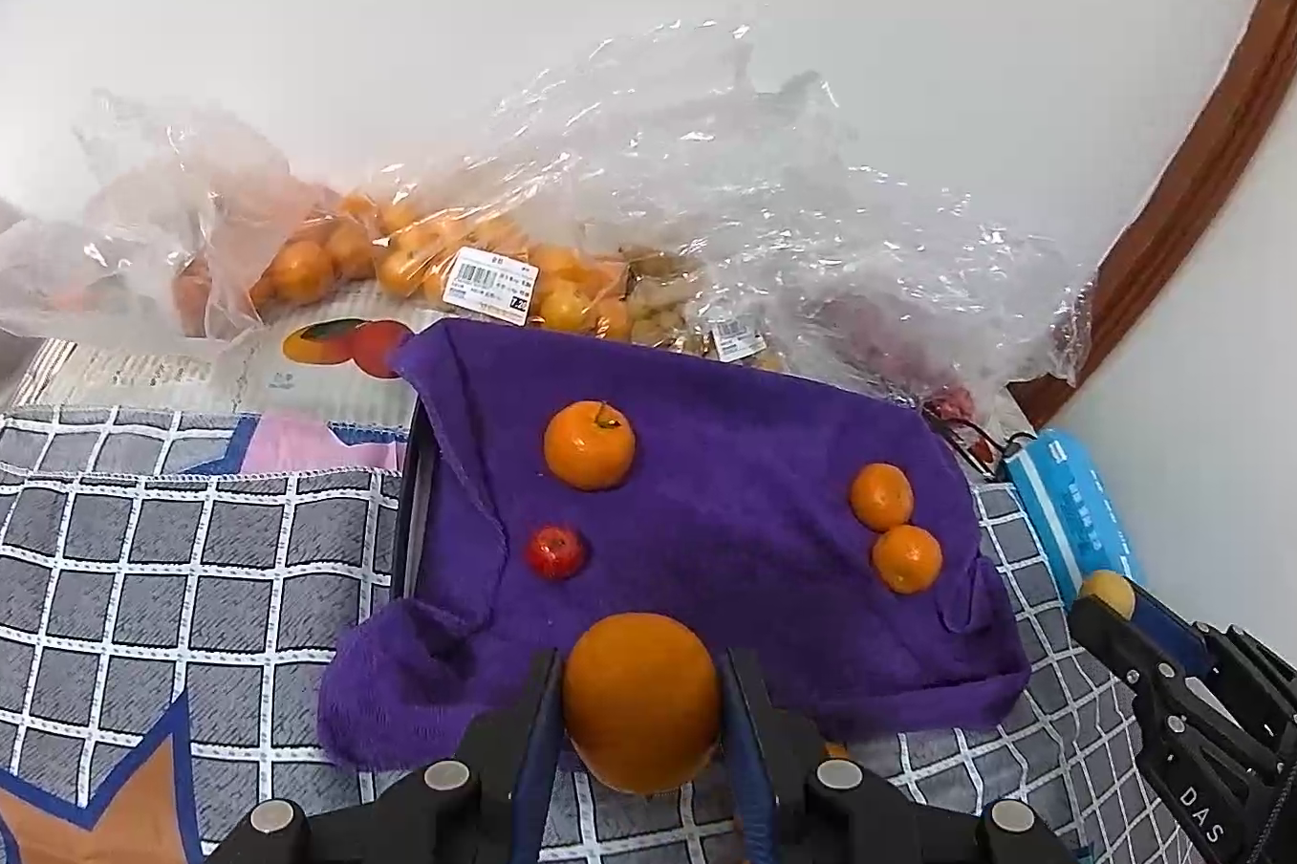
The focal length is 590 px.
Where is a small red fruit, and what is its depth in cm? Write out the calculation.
Pixel: (555, 550)
Edge pixels: (535, 531), (576, 573)
Size in the image = sqrt((576 - 535)**2 + (573 - 531)**2) = 59 px
Real size ~ 2.5 cm
Distance = focal length * real size / size in the image = 590 * 2.5 / 59 = 25.0 cm
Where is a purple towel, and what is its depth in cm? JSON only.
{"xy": [727, 538], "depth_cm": 30.1}
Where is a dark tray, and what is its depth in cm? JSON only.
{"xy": [407, 509], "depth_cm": 22.8}
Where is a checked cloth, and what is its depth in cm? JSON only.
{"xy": [173, 616], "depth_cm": 18.6}
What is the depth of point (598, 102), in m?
0.28
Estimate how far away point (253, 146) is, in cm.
20.6
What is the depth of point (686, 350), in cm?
35.6
